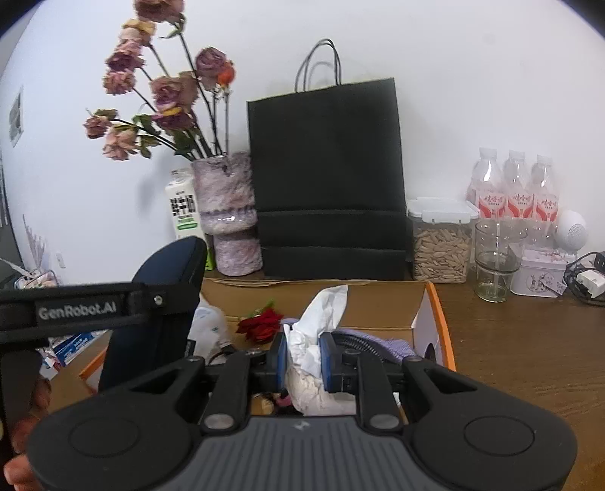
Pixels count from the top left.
the point at (x=313, y=154) distance to camera: 41.3 cm.
depth at the crumpled white tissue near (x=321, y=321): 15.1 cm.
estimated depth of the point at (x=182, y=59): 49.1 cm.
lens-to-point at (x=230, y=105) distance: 51.5 cm.
further back: the point at (x=288, y=73) or the point at (x=184, y=229): The point at (x=184, y=229).
the point at (x=193, y=360) camera distance: 8.6 cm.
point-to-point distance the point at (x=313, y=154)–the point at (x=459, y=174): 27.4 cm.
